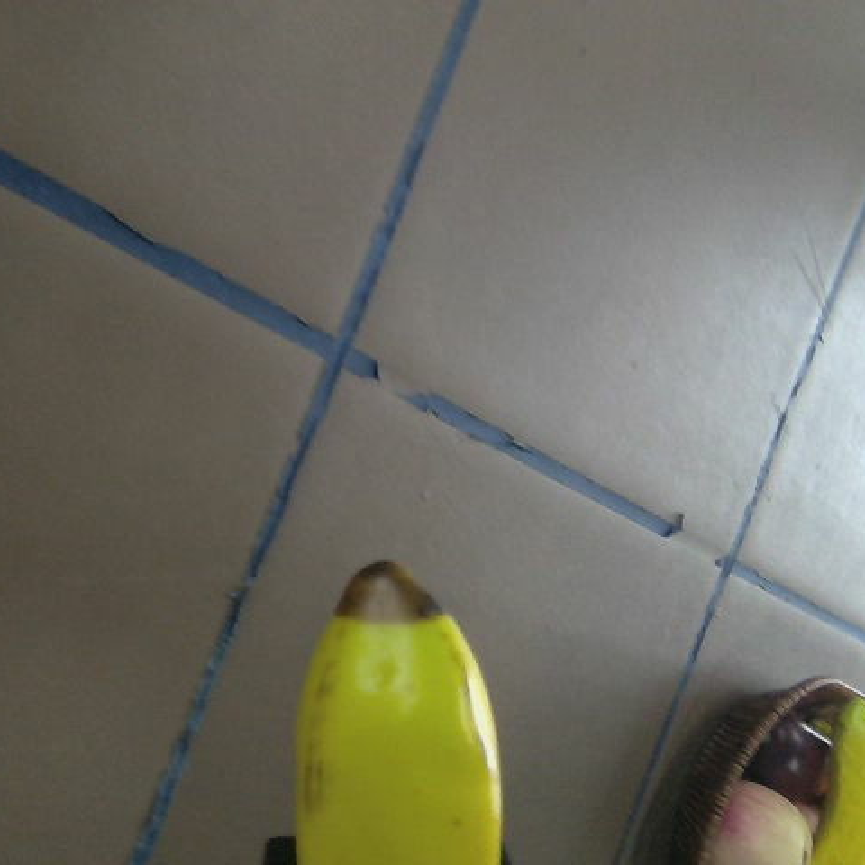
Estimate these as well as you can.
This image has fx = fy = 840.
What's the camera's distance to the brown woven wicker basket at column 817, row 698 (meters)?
around 0.632 meters
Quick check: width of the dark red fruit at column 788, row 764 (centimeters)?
around 5.3 centimeters
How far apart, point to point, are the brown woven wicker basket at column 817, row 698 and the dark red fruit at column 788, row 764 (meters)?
around 0.058 meters
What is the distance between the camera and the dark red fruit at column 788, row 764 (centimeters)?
around 61.1 centimeters
